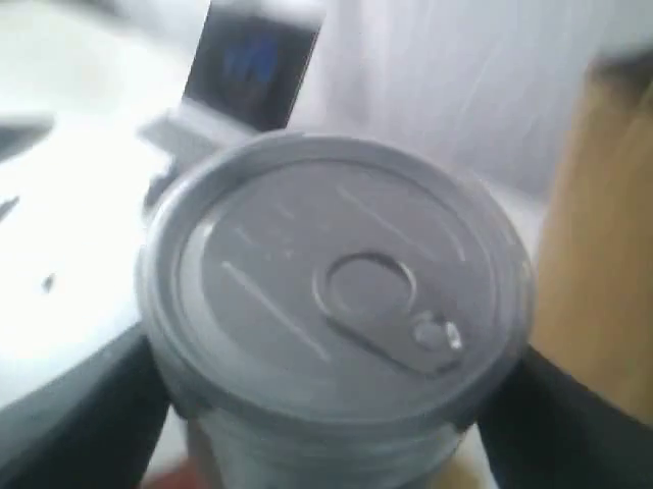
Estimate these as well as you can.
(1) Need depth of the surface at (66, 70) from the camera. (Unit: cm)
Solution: ~89.7 cm.
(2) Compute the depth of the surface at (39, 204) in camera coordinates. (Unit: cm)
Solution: ~63.8 cm.
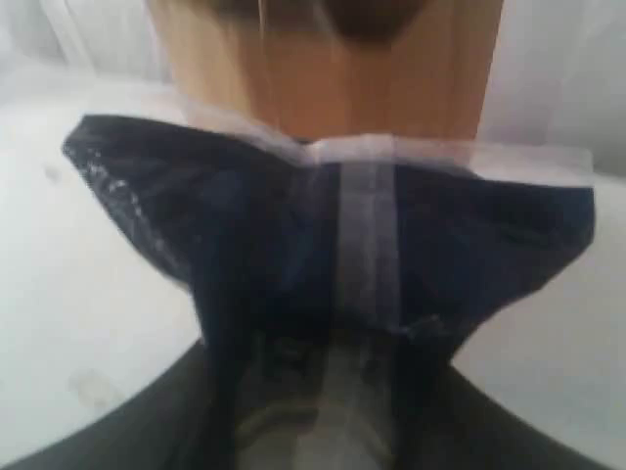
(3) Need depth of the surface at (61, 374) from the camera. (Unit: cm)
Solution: ~44.0 cm.
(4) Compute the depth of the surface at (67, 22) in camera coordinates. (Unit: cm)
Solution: ~85.9 cm.
